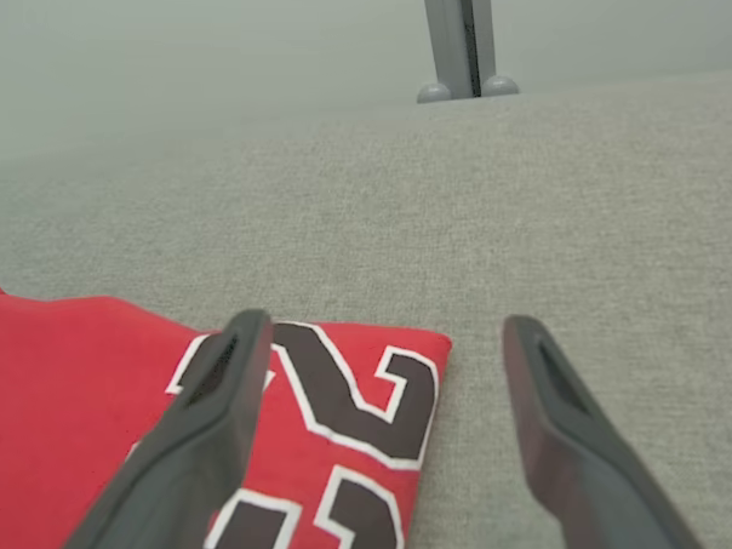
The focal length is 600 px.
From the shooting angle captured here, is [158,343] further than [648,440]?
Yes

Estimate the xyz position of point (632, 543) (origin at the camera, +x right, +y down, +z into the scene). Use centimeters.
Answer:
(3.0, 3.1, 6.5)

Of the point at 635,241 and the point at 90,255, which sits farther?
the point at 90,255

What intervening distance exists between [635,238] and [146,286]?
0.210 metres

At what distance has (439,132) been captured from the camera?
334 mm

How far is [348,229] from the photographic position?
270 millimetres

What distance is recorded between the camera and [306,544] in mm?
134

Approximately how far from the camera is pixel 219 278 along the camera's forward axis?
264mm

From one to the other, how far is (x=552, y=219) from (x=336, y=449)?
14.1 centimetres

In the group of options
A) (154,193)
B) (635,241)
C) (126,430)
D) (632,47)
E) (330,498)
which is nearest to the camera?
(330,498)

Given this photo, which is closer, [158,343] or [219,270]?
[158,343]

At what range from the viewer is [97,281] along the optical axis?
287 millimetres

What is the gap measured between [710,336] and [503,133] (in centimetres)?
16.9

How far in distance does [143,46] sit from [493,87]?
39.9 centimetres

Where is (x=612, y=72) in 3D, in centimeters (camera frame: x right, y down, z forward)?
(25.2, -20.7, 60.2)

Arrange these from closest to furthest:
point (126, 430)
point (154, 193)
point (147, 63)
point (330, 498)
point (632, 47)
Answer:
point (330, 498) → point (126, 430) → point (154, 193) → point (632, 47) → point (147, 63)

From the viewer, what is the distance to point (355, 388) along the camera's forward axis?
0.168 metres

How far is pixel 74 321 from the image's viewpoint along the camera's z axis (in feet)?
0.689

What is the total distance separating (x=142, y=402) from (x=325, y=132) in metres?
0.234

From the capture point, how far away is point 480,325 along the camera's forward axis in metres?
0.207

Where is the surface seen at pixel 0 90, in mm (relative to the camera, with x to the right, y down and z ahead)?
(-463, -234, 776)

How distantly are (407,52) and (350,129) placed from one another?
31.4 cm

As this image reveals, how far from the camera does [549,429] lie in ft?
0.263
